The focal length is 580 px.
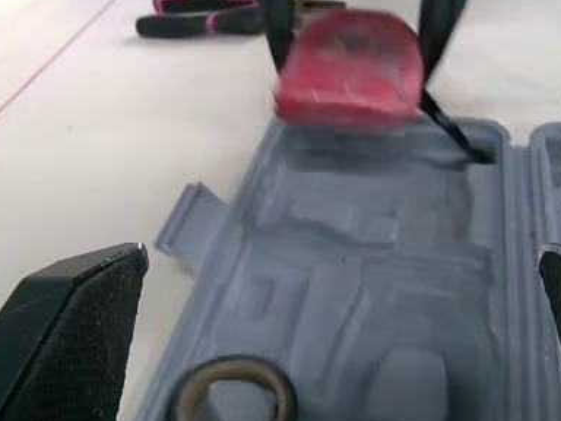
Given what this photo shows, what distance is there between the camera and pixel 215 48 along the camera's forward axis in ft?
1.37

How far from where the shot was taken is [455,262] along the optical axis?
9.25 inches

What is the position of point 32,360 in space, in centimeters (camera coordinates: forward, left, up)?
(6.2, 2.7, -1.6)

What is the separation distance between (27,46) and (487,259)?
39.1 cm

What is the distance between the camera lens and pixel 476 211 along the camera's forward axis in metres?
0.25

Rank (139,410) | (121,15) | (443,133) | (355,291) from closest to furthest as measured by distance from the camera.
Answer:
(139,410), (355,291), (443,133), (121,15)

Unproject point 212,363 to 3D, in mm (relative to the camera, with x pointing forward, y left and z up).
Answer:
(207, 24, -55)

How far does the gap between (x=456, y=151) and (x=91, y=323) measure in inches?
9.42

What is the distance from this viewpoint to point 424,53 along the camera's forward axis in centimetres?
25.1

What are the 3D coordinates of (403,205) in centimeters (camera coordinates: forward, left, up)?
(26.3, -5.6, 0.2)

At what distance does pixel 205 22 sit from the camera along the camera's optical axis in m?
0.42

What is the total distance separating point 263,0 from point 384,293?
13.7 centimetres

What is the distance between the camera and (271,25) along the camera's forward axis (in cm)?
26.1

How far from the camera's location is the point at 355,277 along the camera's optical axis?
0.771 feet

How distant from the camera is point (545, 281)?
0.336 ft

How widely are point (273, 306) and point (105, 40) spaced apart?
1.004 feet

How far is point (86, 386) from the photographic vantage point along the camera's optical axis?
7.5 centimetres

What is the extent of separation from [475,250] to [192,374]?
0.12 metres

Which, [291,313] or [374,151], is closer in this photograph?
[291,313]

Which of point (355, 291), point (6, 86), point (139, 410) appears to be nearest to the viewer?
point (139, 410)

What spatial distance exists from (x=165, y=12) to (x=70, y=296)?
0.43 metres

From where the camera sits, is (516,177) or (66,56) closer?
(516,177)

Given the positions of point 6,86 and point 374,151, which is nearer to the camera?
point 374,151
